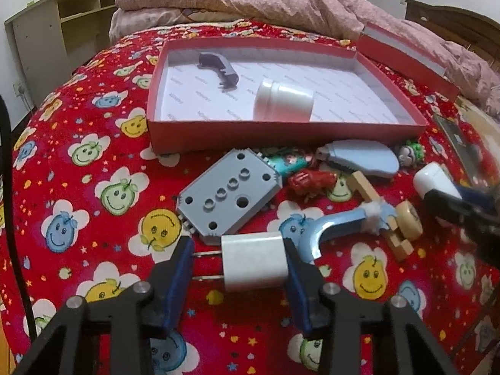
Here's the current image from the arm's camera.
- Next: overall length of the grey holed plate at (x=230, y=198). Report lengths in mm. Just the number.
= 63
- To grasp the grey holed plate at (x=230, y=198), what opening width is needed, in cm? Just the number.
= 4.2
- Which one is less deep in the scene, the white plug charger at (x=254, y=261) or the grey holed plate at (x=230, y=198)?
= white plug charger
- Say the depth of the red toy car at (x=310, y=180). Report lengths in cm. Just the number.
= 15.1
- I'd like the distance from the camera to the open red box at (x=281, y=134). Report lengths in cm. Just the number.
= 16.7
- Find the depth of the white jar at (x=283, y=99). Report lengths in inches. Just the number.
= 6.4
